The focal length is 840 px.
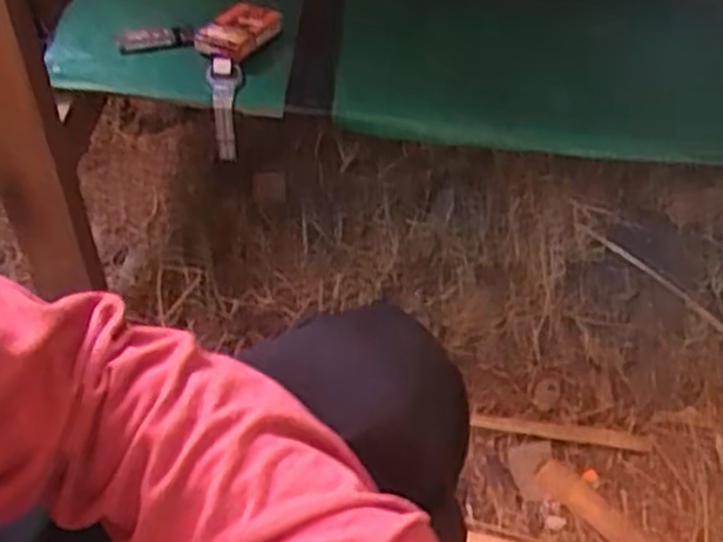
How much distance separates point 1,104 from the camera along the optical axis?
0.63 m

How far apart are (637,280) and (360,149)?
1.292 ft

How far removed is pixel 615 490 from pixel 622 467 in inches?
1.09

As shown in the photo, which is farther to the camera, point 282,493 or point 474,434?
point 474,434

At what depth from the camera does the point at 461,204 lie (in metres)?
1.09

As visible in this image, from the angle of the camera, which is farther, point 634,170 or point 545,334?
point 634,170

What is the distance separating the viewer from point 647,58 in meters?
1.09

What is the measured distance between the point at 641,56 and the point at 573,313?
35.6cm

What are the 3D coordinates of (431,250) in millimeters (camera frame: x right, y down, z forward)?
(86, -25, 1029)

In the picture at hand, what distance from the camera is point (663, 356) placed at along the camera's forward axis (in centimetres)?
100.8

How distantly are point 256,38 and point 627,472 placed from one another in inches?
23.83

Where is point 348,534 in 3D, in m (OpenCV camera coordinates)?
(-0.005, 0.100, 0.319)

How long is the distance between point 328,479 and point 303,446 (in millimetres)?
18

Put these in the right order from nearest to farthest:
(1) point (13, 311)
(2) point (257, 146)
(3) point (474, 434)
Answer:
(1) point (13, 311), (3) point (474, 434), (2) point (257, 146)

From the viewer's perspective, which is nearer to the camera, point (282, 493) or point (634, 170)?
point (282, 493)

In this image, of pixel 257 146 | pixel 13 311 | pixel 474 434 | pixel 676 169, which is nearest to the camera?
pixel 13 311

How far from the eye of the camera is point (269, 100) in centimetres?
77.0

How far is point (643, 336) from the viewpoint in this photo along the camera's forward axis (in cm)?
102.4

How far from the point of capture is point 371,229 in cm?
104.2

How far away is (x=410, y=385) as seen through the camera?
42.7 cm

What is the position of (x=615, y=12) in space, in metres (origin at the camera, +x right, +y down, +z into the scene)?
(0.320, -0.326, 1.056)

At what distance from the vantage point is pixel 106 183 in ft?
3.52

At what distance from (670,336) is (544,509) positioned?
28.5 cm
